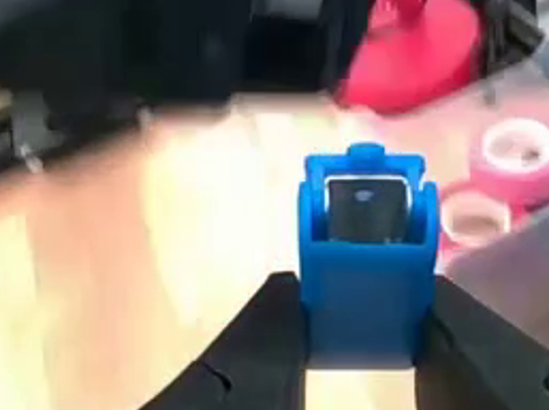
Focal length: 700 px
<question>How wide does the hand have to open to take the small blue stapler at (366, 240)? Use cm. Number only.</question>
<answer>1.8</answer>
<question>Guess the length of the small blue stapler at (366, 240). Use cm. Number only.</question>
<answer>3.1</answer>
<question>What distance is the small blue stapler at (366, 240) from the camera at? Use cm. Number only.</question>
<answer>9.3</answer>
